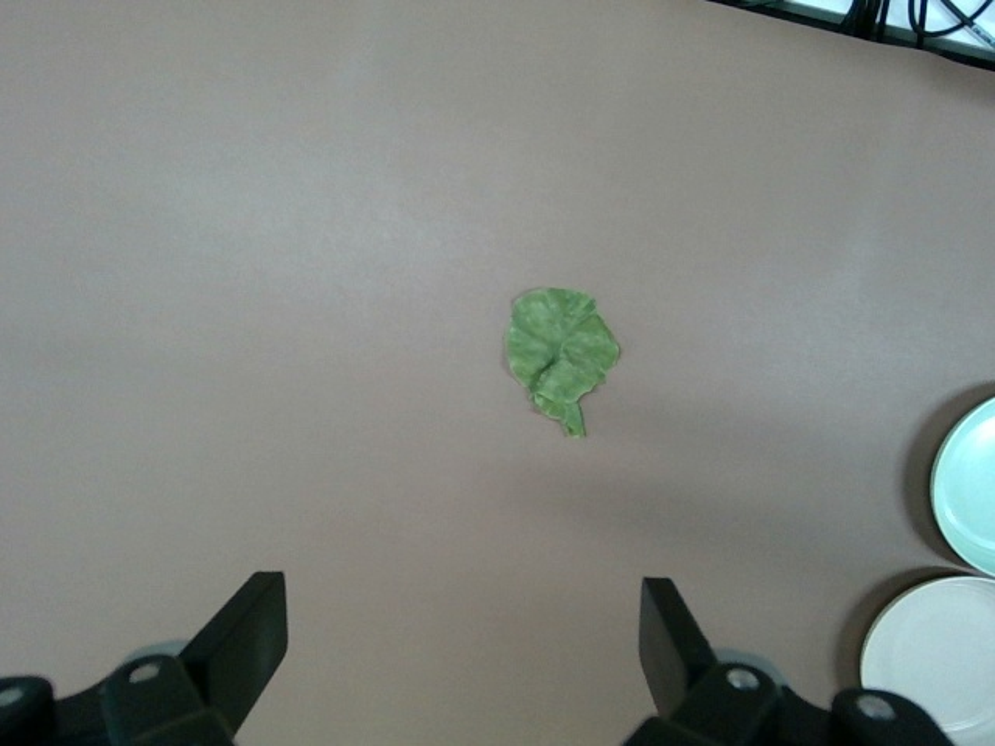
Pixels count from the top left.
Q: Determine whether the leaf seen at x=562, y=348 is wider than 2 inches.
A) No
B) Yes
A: B) Yes
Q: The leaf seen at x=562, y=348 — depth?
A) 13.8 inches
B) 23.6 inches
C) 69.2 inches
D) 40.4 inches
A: B) 23.6 inches
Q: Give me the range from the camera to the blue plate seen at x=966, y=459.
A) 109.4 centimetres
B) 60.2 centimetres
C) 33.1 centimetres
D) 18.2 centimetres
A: B) 60.2 centimetres
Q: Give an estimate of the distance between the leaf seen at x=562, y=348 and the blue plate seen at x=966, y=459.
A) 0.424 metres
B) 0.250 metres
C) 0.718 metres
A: A) 0.424 metres
